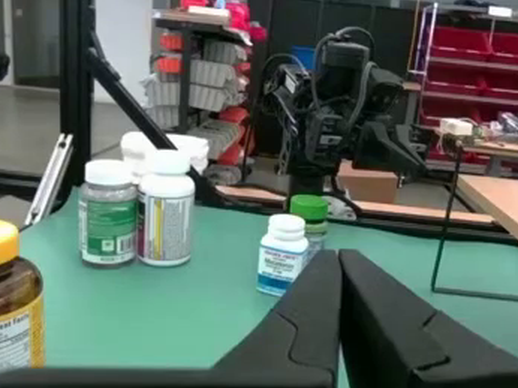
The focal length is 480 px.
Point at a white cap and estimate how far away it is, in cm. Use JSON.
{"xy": [108, 173], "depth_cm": 53.0}
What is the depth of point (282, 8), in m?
4.051
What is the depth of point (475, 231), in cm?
76.4
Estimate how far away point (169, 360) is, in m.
0.401
